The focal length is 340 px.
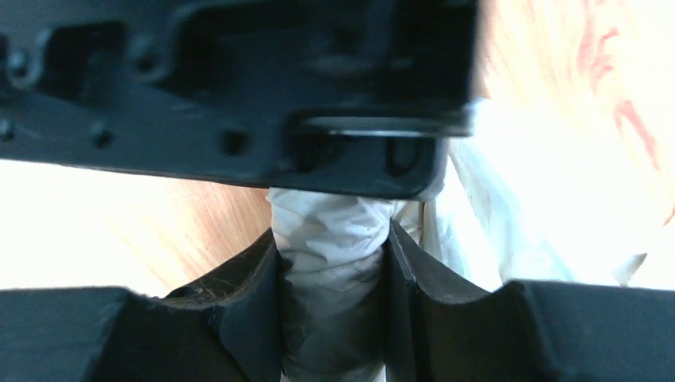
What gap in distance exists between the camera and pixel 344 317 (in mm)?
108

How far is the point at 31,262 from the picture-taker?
0.406 ft

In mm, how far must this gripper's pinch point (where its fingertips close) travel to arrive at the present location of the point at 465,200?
76

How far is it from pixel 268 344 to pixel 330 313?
0.077ft

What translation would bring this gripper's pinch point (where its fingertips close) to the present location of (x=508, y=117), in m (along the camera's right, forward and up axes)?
(0.094, 0.022, 0.054)

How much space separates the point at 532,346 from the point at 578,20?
0.205 meters

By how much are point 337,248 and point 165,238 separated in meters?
0.075

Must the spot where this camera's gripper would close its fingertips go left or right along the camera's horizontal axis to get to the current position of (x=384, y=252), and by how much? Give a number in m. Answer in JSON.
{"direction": "right", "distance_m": 0.022}

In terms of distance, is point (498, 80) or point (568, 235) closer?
point (498, 80)

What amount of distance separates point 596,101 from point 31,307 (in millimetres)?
238

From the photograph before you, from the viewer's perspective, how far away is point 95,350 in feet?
0.103

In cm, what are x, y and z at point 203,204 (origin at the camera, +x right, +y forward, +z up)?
(-5.3, 13.7, -0.6)

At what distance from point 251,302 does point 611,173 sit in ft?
0.718

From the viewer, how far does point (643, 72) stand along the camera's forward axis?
0.191 m

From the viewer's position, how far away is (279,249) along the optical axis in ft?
0.349

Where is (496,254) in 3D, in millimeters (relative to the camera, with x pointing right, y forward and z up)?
(86, 179, -34)

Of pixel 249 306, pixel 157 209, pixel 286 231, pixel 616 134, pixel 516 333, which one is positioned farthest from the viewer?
pixel 616 134

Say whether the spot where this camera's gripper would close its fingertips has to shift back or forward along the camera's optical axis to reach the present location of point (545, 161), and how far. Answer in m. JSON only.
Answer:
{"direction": "forward", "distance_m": 0.032}

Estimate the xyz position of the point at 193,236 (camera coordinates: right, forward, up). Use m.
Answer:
(-0.057, 0.138, -0.019)

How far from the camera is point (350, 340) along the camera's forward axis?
110 mm

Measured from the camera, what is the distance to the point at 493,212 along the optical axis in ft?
0.583

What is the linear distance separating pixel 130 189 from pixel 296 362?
8.8 centimetres

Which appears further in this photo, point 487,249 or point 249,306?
point 487,249

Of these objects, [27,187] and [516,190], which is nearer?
[27,187]

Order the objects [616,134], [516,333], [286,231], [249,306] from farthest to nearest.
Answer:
[616,134]
[286,231]
[249,306]
[516,333]

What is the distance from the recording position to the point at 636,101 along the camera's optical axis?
0.632ft

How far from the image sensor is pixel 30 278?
0.125 meters
